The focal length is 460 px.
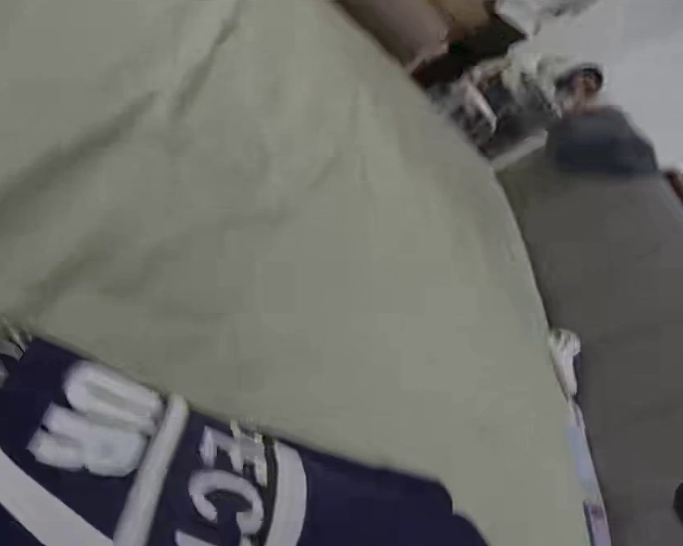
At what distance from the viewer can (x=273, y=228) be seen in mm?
320

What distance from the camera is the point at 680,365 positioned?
2.230ft

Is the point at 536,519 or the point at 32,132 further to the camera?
the point at 536,519

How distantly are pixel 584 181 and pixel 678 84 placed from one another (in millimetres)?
2361

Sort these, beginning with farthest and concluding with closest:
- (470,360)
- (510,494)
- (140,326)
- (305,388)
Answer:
(470,360)
(510,494)
(305,388)
(140,326)

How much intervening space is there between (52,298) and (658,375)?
0.90 meters

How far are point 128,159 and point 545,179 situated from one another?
1106mm

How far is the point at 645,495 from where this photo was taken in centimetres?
62.1

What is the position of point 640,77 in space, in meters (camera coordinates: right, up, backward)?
(2.001, 1.489, -2.658)

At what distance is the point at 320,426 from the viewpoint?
25.8 cm

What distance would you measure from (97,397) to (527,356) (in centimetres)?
54.9

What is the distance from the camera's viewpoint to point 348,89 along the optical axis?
1.863 feet

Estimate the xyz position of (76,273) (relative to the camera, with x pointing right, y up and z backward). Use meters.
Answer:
(-0.124, 0.005, -0.198)

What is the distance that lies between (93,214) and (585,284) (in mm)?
953

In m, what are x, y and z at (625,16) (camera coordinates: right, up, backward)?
(2.129, 2.190, -2.929)

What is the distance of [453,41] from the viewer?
117.9 centimetres

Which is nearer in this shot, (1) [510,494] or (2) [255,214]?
(2) [255,214]

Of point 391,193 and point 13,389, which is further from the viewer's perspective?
point 391,193

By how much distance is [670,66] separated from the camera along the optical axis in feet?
8.22

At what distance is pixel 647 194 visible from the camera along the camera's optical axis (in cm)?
88.5

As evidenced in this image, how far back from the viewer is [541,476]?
449 millimetres

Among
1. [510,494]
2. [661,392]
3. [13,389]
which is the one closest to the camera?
[13,389]

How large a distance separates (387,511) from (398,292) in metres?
0.20
